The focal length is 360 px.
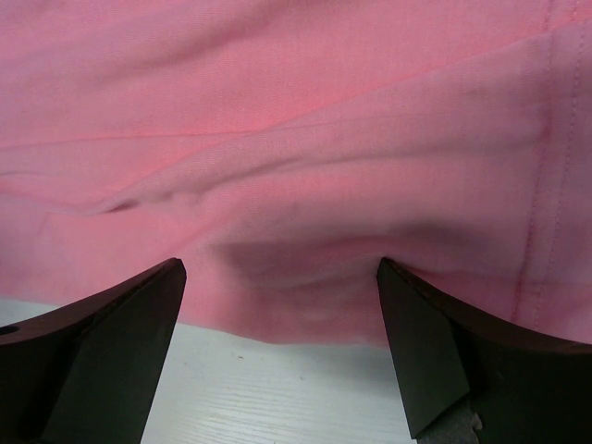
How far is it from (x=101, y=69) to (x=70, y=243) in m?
0.111

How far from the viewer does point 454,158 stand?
12.5 cm

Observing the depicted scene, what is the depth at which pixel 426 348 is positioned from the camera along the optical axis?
96 mm

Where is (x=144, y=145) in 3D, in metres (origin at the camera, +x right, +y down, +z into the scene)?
(-0.073, -0.040, 0.174)

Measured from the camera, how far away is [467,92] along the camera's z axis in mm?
117

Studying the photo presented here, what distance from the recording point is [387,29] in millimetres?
119

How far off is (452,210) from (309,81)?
7.1 cm

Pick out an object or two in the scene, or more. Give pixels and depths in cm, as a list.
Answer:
- pink cloth (296, 111): 13.9 cm

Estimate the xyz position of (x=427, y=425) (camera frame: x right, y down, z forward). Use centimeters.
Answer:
(3.5, 5.3, 9.5)

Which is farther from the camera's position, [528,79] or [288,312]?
[288,312]

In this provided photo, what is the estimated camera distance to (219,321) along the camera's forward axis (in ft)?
0.638

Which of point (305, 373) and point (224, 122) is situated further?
point (305, 373)

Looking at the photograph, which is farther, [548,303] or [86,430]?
[548,303]

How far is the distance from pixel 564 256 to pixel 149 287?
0.139 metres

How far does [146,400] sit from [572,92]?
0.160 m

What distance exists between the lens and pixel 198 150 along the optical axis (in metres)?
0.161

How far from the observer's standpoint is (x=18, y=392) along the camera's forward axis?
0.061m

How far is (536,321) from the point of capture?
0.133 metres
